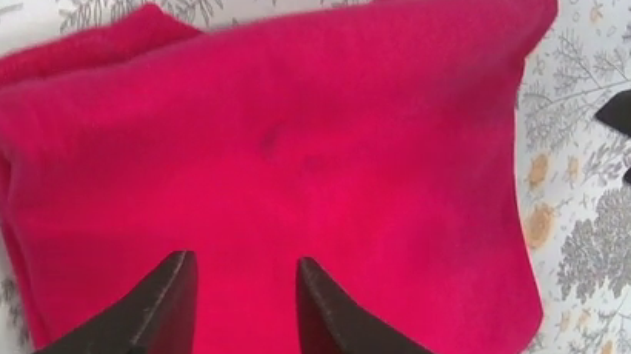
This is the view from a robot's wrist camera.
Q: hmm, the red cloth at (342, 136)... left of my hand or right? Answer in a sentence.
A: The answer is right.
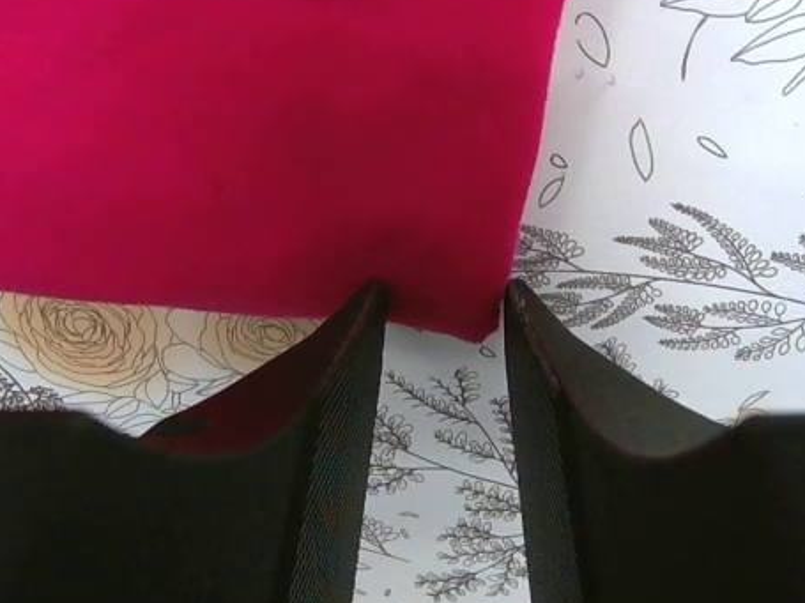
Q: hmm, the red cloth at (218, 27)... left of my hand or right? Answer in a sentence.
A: The answer is left.
